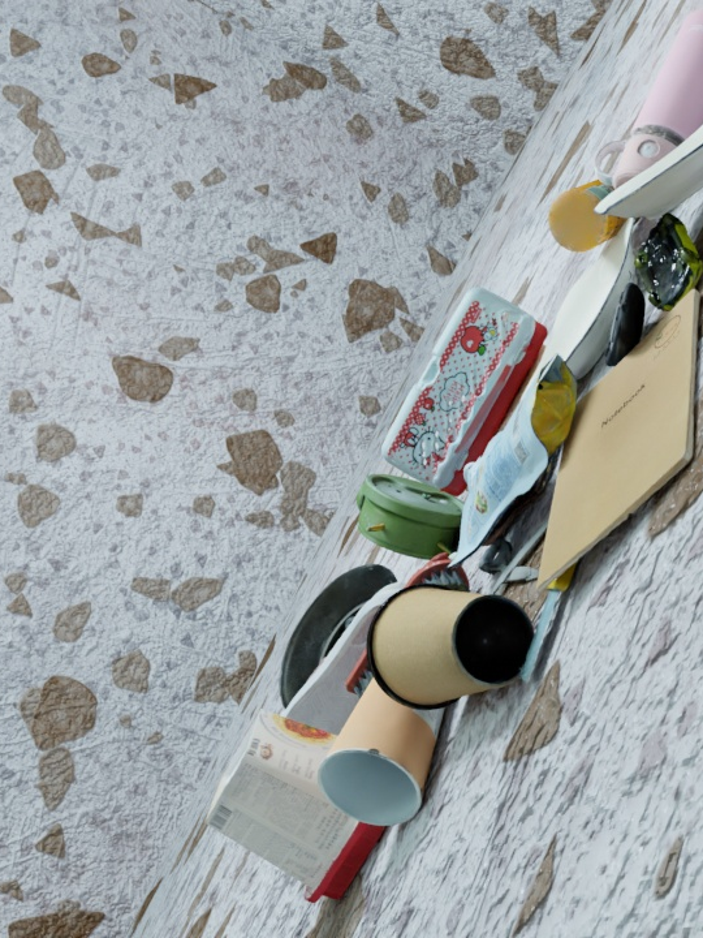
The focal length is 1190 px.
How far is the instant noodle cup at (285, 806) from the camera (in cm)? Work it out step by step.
Opposite edges: (236, 754), (371, 851)
Real size parallel to the image plane ≈ 13.4 cm
Size in the image = √((371 − 236)² + (851 − 754)²) = 166 px
Distance from the camera = focal length × real size ÷ size in the image = 1190 × 13.4 ÷ 166 = 96.1 cm
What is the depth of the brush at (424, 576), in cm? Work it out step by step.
Opposite edges: (345, 685), (465, 572)
Real size parallel to the image plane ≈ 14.5 cm
Size in the image = √((465 − 345)² + (685 − 572)²) = 165 px
Distance from the camera = focal length × real size ÷ size in the image = 1190 × 14.5 ÷ 165 = 104.6 cm
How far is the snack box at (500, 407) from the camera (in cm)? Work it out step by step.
Opposite edges: (546, 330), (466, 469)
Real size parallel to the image plane ≈ 16.8 cm
Size in the image = √((546 − 466)² + (469 − 330)²) = 160 px
Distance from the camera = focal length × real size ÷ size in the image = 1190 × 16.8 ÷ 160 = 125.0 cm
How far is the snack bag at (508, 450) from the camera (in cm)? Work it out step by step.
Opposite edges: (576, 383), (451, 555)
Real size parallel to the image plane ≈ 17.1 cm
Size in the image = √((576 − 451)² + (555 − 383)²) = 213 px
Distance from the camera = focal length × real size ÷ size in the image = 1190 × 17.1 ÷ 213 = 95.5 cm
